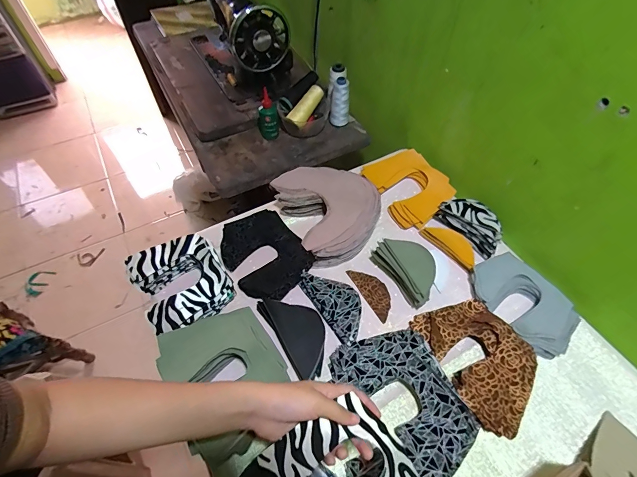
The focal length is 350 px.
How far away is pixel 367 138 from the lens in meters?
0.83

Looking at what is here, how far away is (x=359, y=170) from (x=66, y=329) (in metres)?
1.28

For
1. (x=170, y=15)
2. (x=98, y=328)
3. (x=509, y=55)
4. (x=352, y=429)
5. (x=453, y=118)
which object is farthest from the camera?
(x=98, y=328)

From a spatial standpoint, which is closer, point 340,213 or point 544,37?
point 544,37

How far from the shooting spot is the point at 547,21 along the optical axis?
17.70 inches

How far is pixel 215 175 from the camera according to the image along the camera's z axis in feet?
2.49

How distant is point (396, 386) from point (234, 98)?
2.461ft

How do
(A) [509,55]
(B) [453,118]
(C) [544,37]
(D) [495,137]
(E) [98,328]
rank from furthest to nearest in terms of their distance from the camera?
1. (E) [98,328]
2. (B) [453,118]
3. (D) [495,137]
4. (A) [509,55]
5. (C) [544,37]

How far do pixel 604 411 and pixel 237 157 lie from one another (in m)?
0.79

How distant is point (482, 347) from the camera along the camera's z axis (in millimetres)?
541

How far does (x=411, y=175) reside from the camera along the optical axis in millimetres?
736

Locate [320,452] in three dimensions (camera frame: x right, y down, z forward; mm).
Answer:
(2, 227, 371)

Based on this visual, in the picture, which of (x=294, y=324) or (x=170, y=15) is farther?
(x=170, y=15)

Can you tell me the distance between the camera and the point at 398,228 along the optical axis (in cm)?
69.4

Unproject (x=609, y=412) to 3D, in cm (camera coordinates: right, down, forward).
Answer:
(40.8, 24.4, 49.1)

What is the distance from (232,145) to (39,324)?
1.12m

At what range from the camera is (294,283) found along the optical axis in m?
0.59

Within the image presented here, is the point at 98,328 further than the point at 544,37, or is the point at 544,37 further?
the point at 98,328

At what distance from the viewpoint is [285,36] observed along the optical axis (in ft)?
2.56

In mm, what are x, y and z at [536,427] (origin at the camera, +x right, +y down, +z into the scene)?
(298, 258, 478)

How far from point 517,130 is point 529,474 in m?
0.48

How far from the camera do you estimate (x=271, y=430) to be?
363 mm

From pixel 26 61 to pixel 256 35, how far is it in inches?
76.33
